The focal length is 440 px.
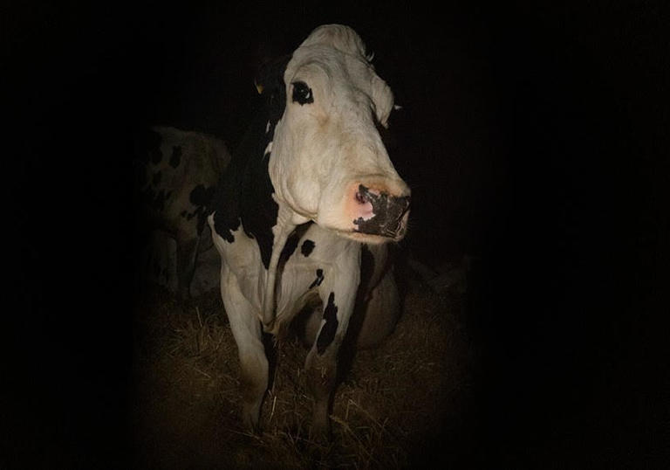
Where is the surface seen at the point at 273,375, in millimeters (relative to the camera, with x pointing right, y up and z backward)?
(-467, -1064, -3307)

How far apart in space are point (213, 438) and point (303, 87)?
2.31 metres

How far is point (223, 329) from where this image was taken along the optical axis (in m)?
3.88

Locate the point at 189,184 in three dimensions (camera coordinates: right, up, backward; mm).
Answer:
(-1728, 597, -5180)

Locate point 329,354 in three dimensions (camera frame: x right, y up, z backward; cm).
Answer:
(-3, -71, -260)

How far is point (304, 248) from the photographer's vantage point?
8.59 ft

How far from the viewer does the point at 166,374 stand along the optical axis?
3395 mm

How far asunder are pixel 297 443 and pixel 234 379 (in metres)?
0.83

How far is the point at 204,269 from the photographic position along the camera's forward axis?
571 centimetres

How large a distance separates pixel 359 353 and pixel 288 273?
1.64m

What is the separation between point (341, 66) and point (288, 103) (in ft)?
0.98

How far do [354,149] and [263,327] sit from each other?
1.64 meters

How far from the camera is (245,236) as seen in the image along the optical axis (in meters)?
2.69

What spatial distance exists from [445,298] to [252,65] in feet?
12.0

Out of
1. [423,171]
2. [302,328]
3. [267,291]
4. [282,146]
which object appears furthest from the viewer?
[423,171]

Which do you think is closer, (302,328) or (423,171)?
(302,328)

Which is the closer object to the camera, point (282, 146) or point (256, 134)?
point (282, 146)

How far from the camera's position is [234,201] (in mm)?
2787

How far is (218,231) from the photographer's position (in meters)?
2.81

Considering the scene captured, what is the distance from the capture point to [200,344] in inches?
146

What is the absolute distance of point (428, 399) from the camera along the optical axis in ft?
11.0

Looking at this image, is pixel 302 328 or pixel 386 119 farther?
pixel 302 328

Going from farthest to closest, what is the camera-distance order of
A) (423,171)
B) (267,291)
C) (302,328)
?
(423,171) > (302,328) > (267,291)
